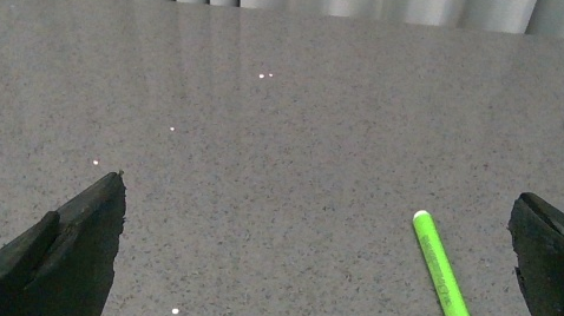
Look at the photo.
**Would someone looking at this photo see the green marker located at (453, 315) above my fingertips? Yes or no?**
no

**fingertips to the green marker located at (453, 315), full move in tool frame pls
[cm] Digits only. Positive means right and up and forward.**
[10.9, -20.9, 11.4]

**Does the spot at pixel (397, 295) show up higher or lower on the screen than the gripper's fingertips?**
lower

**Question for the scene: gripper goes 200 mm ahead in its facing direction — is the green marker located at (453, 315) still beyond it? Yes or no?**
no

